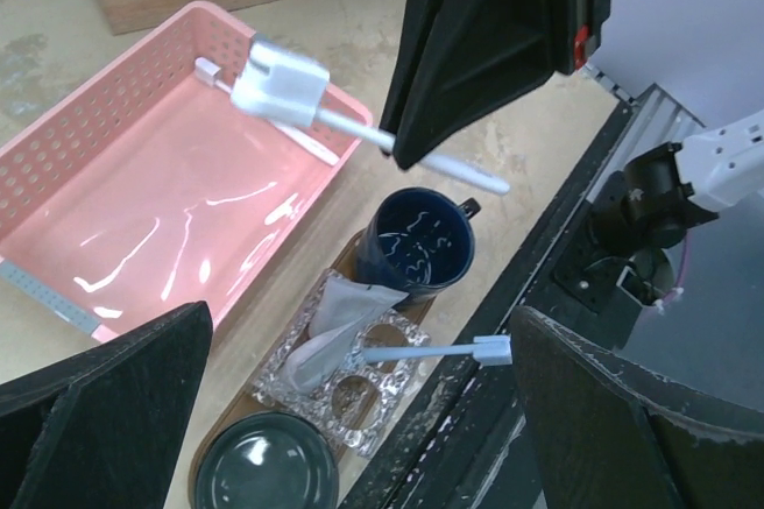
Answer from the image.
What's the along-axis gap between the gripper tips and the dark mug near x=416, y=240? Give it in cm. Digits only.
23.2
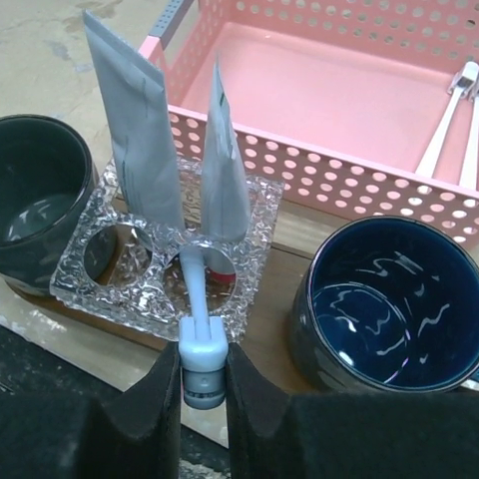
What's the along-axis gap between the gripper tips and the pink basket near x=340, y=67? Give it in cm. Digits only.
34.4
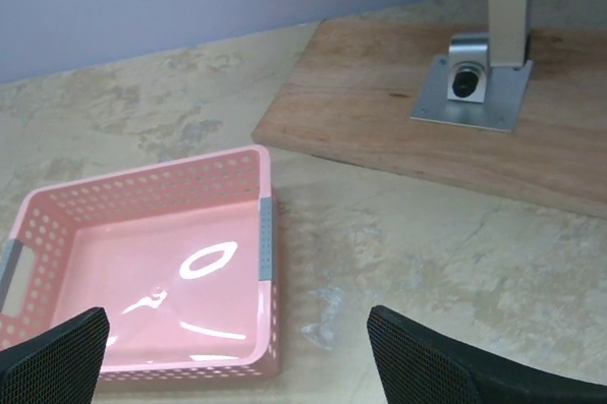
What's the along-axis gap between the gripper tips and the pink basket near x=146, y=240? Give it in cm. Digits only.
27.4
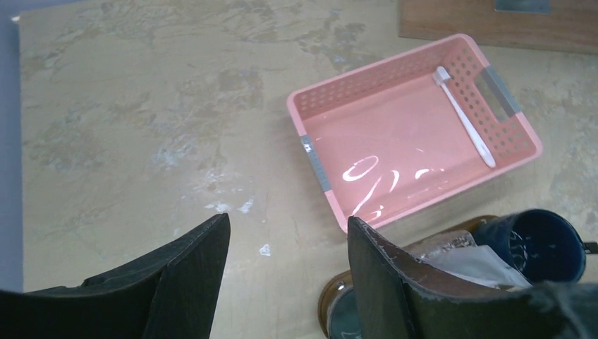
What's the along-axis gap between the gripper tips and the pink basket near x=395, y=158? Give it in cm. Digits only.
25.4
